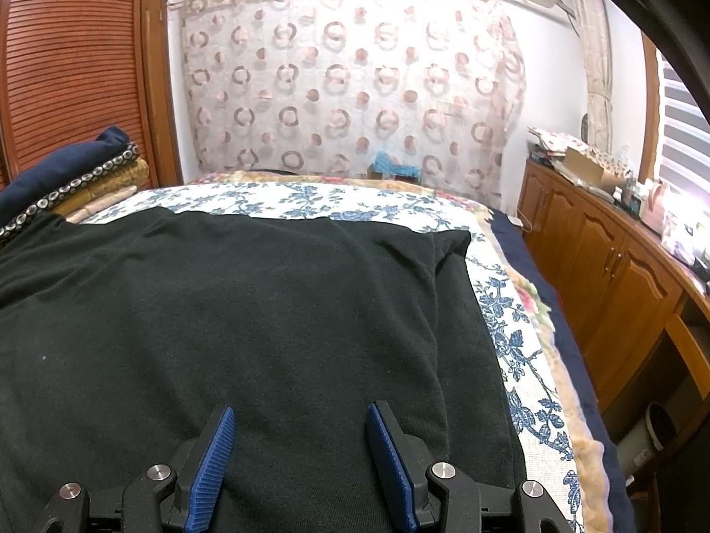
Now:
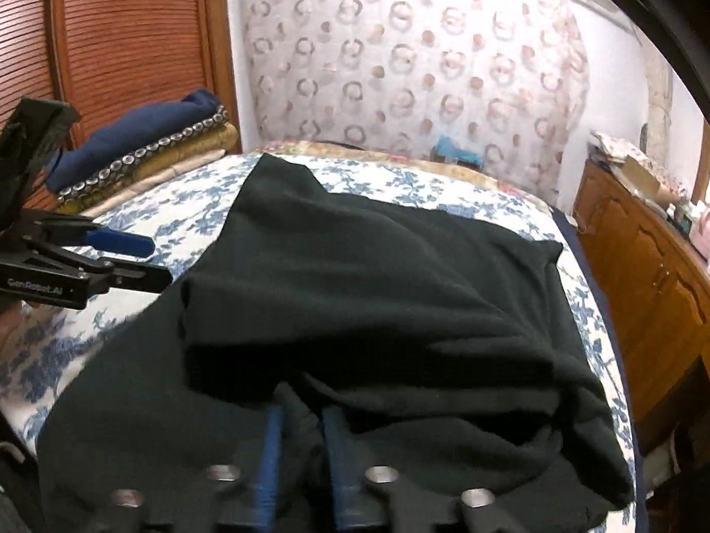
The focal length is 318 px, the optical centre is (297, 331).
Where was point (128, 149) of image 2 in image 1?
[43, 193]
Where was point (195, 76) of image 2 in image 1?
[130, 113]
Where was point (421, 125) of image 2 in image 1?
[358, 143]
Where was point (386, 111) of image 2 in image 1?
[322, 134]
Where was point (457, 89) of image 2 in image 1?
[391, 104]
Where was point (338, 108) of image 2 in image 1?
[275, 135]
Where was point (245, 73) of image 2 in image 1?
[184, 106]
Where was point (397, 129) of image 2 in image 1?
[334, 150]
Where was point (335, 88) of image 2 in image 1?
[271, 115]
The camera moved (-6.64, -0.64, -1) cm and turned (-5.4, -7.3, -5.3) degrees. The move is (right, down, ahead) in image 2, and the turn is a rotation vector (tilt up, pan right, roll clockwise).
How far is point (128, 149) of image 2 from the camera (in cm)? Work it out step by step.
Match in image 1: (43, 193)
Lens distortion: too large to triangulate
Depth ≈ 34.3 cm
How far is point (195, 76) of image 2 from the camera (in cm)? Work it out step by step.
Match in image 1: (130, 113)
Lens distortion: too large to triangulate
Depth ≈ 95.6 cm
